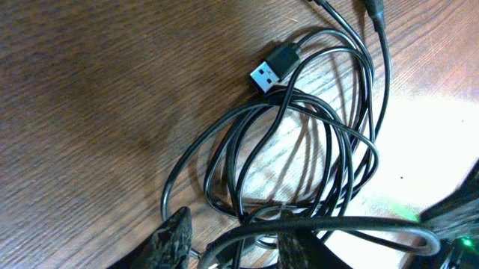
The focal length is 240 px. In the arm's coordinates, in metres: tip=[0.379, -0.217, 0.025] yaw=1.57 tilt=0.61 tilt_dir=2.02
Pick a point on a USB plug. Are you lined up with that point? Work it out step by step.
USB plug: at (280, 63)
Going straight down, the gripper lands at: (237, 220)
Error right in the image ≈ 0.044 m
Error up in the image ≈ 0.063 m
Image right, in the arm's axes = (cos(yaw), sin(yaw)) = (cos(1.57), sin(1.57)) = (0.001, 1.000)
Image up, in the arm's axes = (-sin(yaw), cos(yaw)) = (-1.000, 0.001)
Move = error right · image right + error up · image up = 0.044 · (0.001, 1.000) + 0.063 · (-1.000, 0.001) = (-0.063, 0.044) m
Target = tip + move = (0.379, -0.217) + (-0.063, 0.044) = (0.316, -0.173) m
Distance to move = √((-0.063)² + 0.044²) = 0.077 m
Lined up (within 0.02 m)? 0.077 ≥ 0.02, so no
